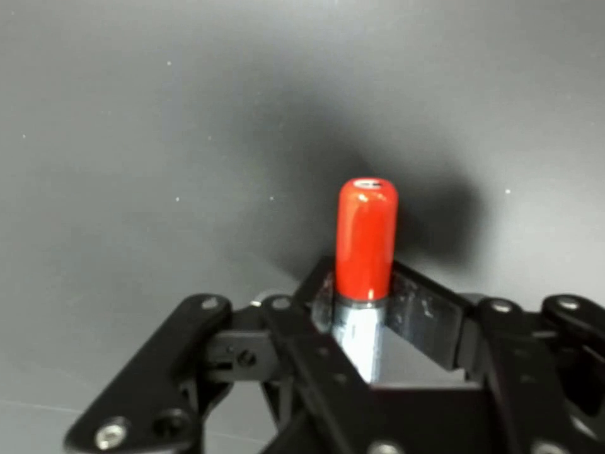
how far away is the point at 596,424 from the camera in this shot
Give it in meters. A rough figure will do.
0.11 m
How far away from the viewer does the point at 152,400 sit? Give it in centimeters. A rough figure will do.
9 cm
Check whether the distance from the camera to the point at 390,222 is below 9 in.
yes
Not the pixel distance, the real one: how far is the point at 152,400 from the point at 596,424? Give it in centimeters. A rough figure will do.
10 cm
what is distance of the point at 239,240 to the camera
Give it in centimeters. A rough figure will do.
18 cm
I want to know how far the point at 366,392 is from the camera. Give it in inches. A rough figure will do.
3 in
